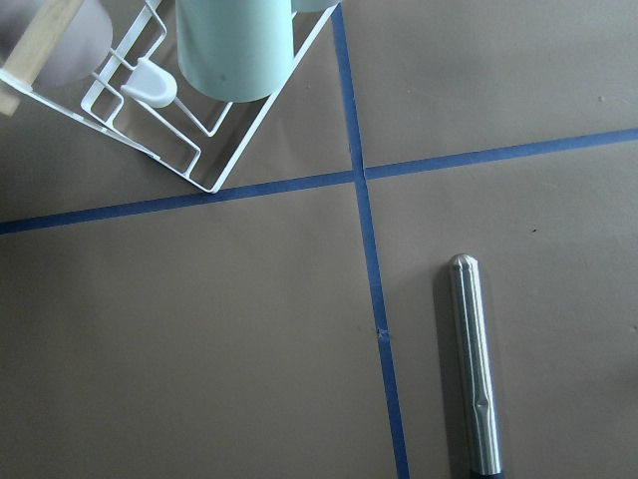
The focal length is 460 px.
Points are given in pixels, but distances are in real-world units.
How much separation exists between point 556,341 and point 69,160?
435 millimetres

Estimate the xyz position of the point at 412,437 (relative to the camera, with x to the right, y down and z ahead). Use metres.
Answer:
(0.077, 0.162, 0.386)

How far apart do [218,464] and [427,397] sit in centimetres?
18.3

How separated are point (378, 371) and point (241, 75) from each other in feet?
0.830

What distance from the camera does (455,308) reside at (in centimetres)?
37.6

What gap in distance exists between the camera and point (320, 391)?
38.7cm

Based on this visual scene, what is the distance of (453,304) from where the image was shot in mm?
380

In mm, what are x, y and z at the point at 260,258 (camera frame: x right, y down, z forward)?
(-49, 14, 388)

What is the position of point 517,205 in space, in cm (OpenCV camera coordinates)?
(16.4, -3.1, 38.3)

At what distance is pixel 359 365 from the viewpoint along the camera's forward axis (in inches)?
15.22

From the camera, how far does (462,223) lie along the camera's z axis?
384 millimetres

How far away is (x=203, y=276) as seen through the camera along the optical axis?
38.9 centimetres

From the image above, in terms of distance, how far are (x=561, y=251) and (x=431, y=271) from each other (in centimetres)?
10.8

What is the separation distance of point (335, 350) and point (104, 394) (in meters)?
0.199

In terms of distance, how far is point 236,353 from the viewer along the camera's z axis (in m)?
0.389

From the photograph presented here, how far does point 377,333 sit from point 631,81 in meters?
0.296

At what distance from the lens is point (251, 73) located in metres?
0.278

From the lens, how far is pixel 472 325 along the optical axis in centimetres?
36.7
